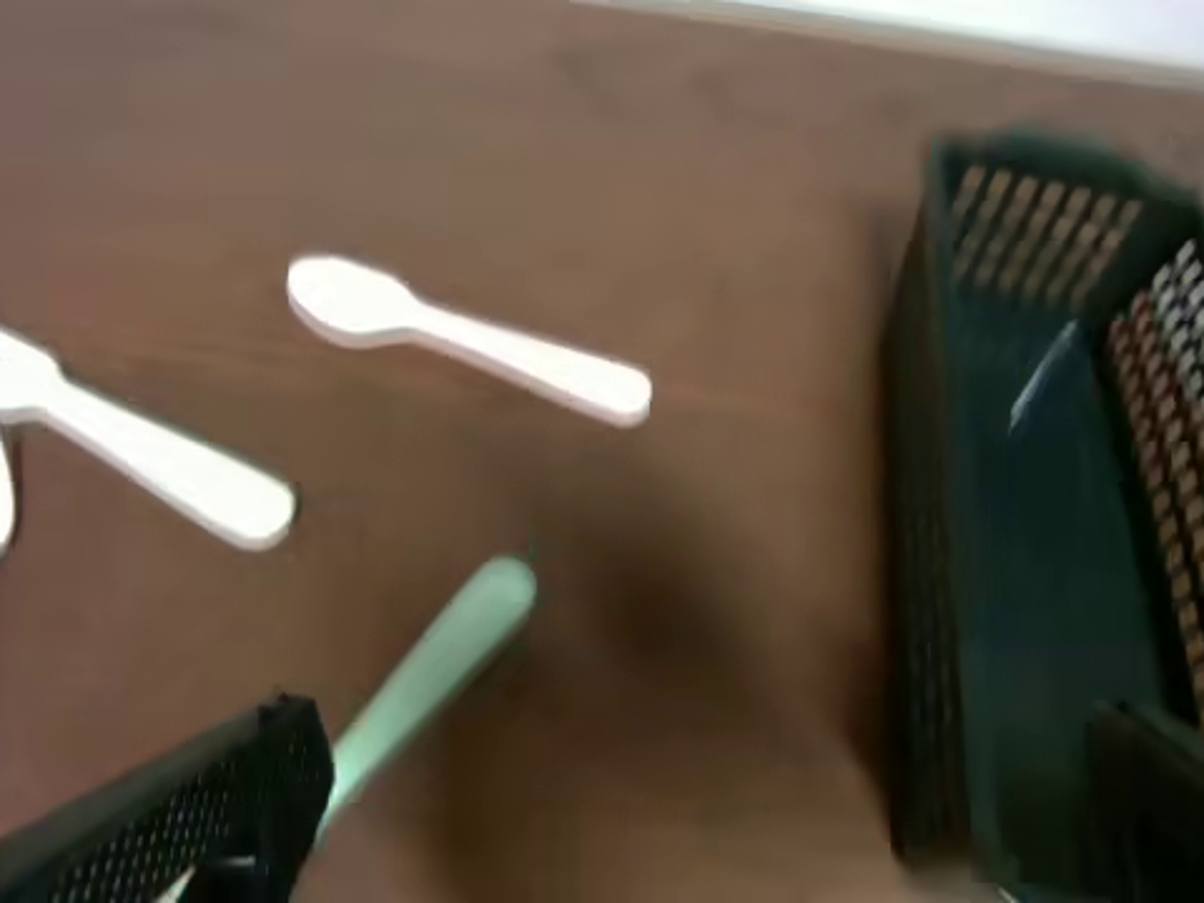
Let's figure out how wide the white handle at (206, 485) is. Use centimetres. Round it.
2 cm
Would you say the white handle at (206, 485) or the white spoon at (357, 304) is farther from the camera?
The white spoon
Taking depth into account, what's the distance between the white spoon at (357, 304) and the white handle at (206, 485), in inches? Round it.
4 in
